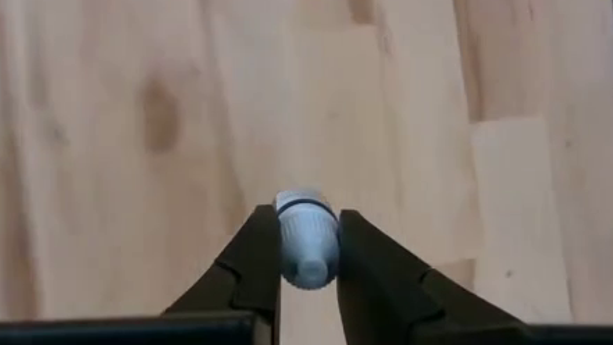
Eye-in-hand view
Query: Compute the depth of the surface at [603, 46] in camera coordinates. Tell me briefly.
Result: The z-distance from the camera to the surface at [603, 46] is 25.1cm.
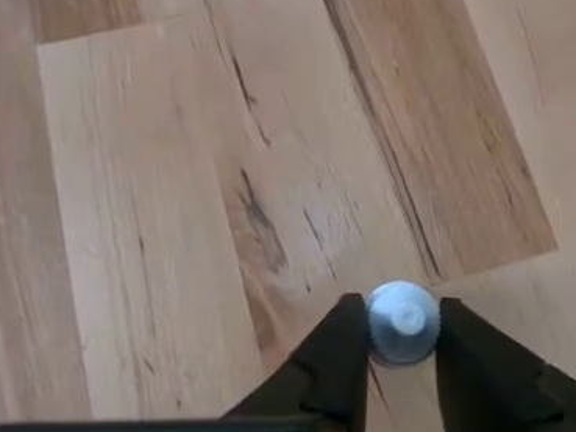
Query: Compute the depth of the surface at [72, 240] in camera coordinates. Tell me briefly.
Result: The z-distance from the camera to the surface at [72, 240] is 14.9cm.
